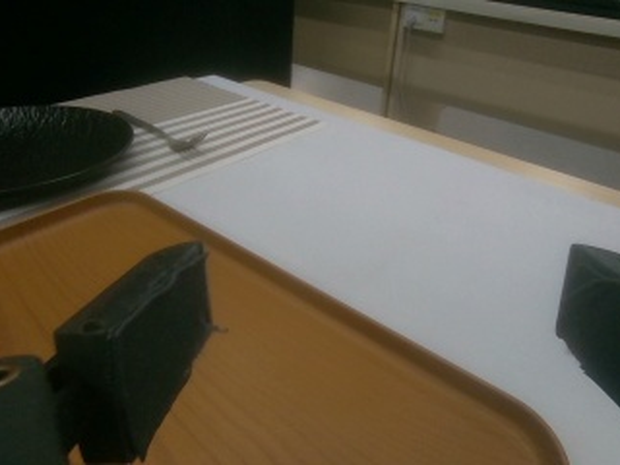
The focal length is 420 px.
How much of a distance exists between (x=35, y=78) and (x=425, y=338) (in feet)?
2.562

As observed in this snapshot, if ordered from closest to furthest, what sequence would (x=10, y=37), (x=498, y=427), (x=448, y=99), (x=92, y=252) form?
(x=498, y=427) < (x=92, y=252) < (x=10, y=37) < (x=448, y=99)

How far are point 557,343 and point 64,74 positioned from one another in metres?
0.852

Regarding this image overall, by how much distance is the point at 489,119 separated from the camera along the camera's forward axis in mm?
1441

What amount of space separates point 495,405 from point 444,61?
1.455m

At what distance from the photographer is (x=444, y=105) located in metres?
1.508

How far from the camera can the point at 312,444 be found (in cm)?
20.0

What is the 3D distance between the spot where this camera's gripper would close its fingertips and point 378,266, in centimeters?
20.7

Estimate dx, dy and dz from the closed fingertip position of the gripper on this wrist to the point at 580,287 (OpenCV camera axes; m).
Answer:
(0.038, 0.005, -0.029)

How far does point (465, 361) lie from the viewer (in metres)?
0.244

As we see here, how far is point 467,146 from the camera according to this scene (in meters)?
0.535

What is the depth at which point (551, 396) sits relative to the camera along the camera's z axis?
223mm

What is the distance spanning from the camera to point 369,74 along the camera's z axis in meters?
1.620

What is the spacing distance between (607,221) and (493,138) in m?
1.195

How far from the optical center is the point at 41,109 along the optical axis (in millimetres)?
478

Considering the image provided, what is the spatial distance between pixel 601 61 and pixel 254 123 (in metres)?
1.198

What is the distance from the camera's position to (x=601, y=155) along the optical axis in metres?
1.300

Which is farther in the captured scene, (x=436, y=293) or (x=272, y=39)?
(x=272, y=39)

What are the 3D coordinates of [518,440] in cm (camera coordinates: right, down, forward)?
(10.3, 10.3, 19.9)

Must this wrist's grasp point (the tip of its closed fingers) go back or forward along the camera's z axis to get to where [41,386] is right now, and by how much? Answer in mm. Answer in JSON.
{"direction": "back", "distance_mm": 55}

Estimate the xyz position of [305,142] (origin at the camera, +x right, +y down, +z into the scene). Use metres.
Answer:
(-0.004, -0.106, 0.501)

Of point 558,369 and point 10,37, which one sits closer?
point 558,369

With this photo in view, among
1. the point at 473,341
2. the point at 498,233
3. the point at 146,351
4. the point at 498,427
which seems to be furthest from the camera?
the point at 498,233

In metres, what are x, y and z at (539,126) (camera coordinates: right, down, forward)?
(0.777, -0.357, 1.359)

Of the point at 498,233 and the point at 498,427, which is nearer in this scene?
the point at 498,427

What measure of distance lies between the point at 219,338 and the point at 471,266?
0.193 metres

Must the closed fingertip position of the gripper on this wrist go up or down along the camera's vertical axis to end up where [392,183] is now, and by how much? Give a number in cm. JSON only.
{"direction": "up", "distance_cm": 5.7}
